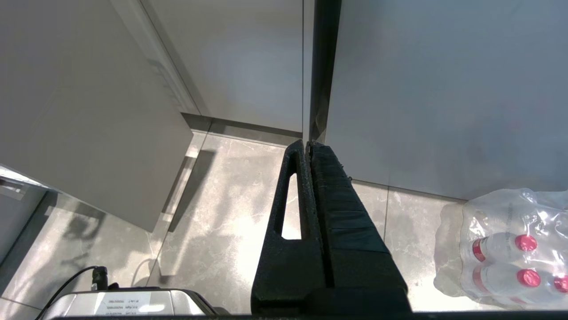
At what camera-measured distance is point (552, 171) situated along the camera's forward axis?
55.0cm

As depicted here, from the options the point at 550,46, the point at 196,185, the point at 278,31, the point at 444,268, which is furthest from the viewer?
the point at 196,185

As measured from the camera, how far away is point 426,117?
19.94 inches

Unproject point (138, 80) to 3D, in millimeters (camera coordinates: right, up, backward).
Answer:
(-288, 156, -557)

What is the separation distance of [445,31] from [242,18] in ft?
1.08

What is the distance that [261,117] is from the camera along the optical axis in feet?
2.53

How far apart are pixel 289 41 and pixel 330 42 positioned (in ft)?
0.41

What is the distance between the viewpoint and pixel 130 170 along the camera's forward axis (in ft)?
1.90

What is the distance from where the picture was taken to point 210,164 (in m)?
0.87

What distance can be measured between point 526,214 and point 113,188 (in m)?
0.82

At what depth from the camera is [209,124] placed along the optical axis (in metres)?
0.93

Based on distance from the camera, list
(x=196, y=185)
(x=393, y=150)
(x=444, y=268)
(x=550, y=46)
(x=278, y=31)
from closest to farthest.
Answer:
(x=550, y=46) < (x=278, y=31) < (x=393, y=150) < (x=444, y=268) < (x=196, y=185)

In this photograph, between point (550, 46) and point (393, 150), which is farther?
point (393, 150)

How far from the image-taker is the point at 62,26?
39.2 cm

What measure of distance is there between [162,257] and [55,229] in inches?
13.29

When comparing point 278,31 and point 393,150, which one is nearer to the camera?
point 278,31

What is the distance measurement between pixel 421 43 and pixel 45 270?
1029 millimetres

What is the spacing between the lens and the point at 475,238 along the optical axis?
0.69 meters

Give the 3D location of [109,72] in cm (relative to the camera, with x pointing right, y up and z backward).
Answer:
(-30.0, 15.0, -48.4)

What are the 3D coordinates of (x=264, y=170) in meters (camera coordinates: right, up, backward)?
(-0.061, -0.029, -0.850)

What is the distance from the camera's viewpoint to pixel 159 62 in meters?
0.67

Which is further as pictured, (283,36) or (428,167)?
(428,167)

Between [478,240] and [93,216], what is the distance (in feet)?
3.35
